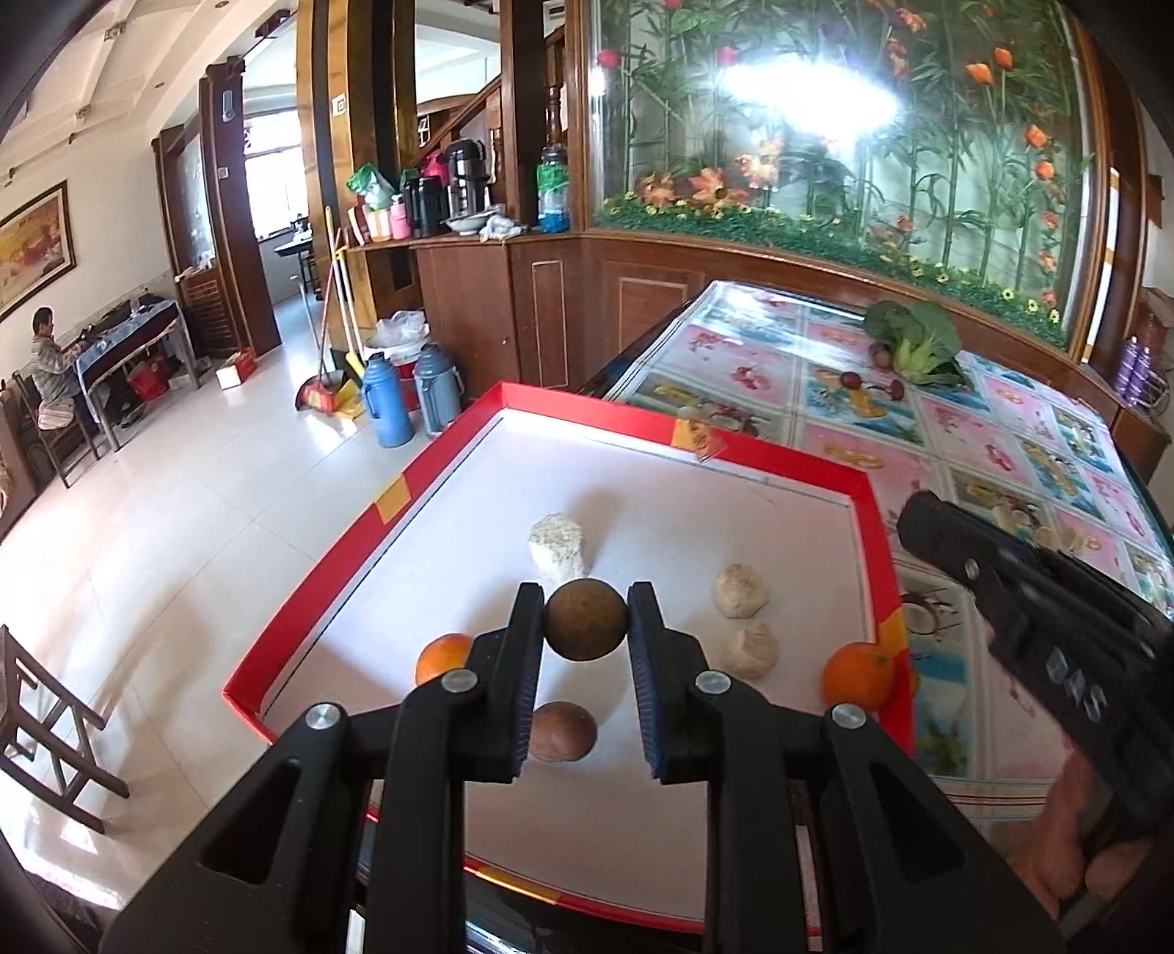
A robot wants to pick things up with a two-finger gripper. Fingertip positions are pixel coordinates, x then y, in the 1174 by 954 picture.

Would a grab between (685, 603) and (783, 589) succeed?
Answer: Yes

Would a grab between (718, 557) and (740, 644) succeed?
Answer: No

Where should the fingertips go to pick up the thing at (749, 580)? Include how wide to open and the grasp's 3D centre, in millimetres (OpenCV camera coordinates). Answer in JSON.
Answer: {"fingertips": [[694, 577], [783, 619]], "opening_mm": 49, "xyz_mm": [74, 54, 201]}

